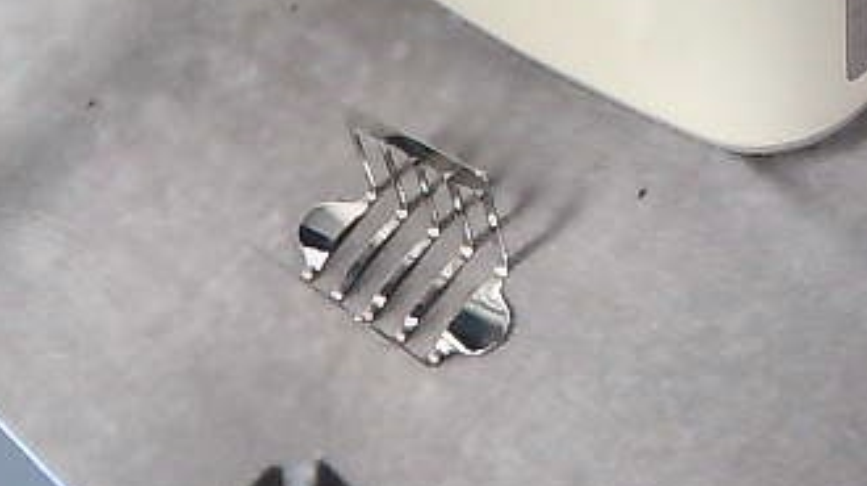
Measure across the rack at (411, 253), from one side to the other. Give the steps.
Physical size ≈ 8.5 cm
Edge pixels: (375, 331), (467, 166)
Size in pixels = √((467 − 375)² + (331 − 166)²) = 189 px
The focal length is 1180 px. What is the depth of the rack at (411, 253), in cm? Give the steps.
Depth = focal length × physical size ÷ size in pixels = 1180 × 8.5 ÷ 189 = 53.1 cm
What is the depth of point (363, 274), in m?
0.522
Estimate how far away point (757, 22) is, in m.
0.389
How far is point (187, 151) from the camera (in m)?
0.595
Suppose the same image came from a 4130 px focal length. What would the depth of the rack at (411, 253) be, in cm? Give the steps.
Depth = focal length × physical size ÷ size in pixels = 4130 × 8.5 ÷ 189 = 185.7 cm
